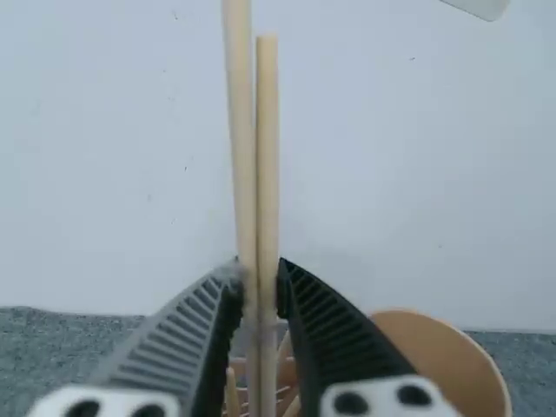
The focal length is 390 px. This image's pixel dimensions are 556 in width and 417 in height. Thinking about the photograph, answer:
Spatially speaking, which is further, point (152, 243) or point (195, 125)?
point (152, 243)

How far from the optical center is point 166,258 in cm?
36.1

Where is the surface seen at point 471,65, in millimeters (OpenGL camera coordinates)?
(145, 107, -294)

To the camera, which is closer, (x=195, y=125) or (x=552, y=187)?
(x=195, y=125)

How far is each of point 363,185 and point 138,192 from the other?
0.19m

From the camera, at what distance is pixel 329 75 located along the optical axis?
28.7 centimetres

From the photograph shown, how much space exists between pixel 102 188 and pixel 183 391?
0.27 meters

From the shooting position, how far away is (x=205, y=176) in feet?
1.05

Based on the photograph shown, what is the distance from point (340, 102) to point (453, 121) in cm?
9.6

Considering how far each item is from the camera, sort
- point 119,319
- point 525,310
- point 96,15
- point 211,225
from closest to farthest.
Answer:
1. point 96,15
2. point 211,225
3. point 119,319
4. point 525,310

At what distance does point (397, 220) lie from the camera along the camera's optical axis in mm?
373

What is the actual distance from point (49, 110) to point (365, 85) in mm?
227

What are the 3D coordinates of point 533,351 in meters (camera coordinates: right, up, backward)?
(0.334, -0.185, -0.510)

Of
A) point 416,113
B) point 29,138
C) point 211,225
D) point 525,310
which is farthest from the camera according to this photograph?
point 525,310

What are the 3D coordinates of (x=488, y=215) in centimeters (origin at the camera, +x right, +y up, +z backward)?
(20.7, -0.6, -38.5)

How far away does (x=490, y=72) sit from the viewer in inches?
11.77

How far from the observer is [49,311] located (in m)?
0.39

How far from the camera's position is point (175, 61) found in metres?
0.27

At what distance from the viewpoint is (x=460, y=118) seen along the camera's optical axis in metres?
0.32

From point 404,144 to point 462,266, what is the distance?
17.5 centimetres

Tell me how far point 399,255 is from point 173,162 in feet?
0.79

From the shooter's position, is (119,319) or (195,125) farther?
(119,319)

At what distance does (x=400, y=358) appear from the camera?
3.43 inches
